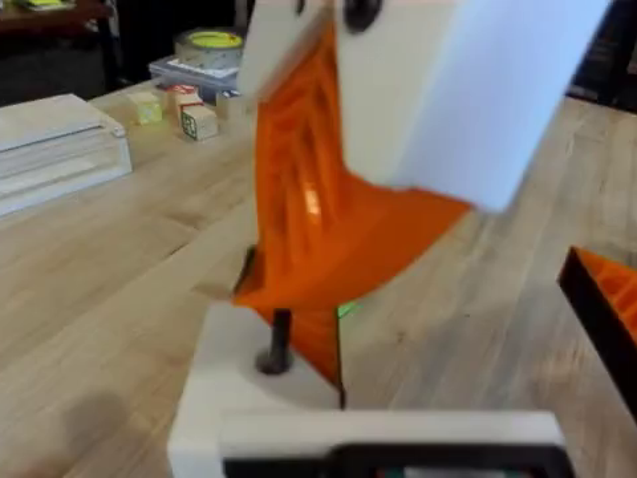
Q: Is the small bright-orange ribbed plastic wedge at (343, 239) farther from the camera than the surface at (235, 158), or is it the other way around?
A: The surface at (235, 158) is farther.
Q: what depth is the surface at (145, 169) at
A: Its depth is about 0.540 m.
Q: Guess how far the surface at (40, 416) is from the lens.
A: I'd say 0.301 m.
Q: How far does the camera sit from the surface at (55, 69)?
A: Roughly 2.976 m from the viewpoint.
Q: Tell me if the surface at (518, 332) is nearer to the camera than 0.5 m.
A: Yes.
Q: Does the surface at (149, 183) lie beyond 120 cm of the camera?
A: No.
